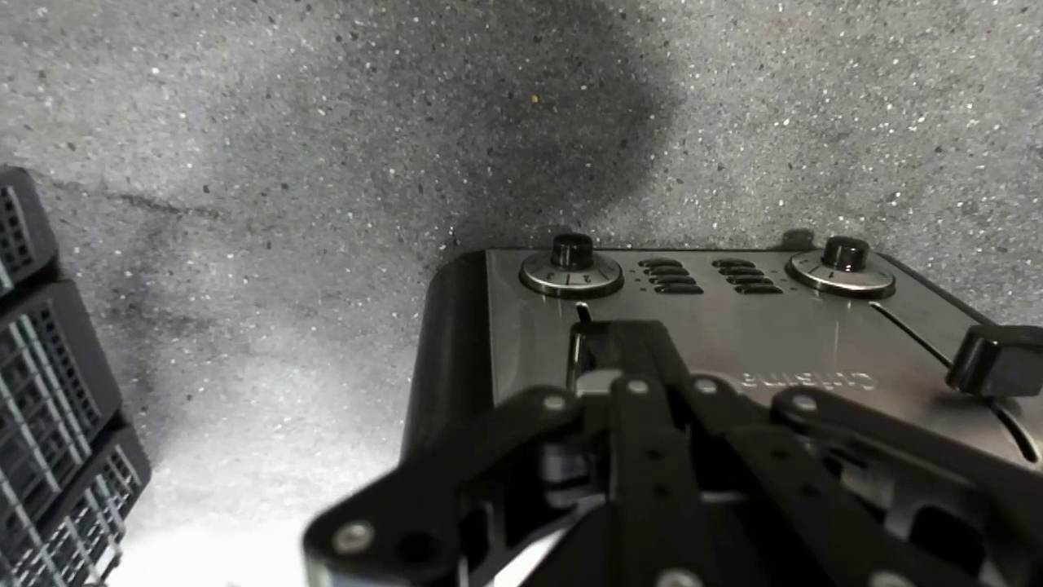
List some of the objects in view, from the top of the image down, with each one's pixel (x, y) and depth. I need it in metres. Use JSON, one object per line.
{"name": "black plastic crate", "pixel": [28, 244], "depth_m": 0.294}
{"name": "black plastic crate", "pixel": [59, 390], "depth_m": 0.300}
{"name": "black plastic crate", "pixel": [77, 543], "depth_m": 0.305}

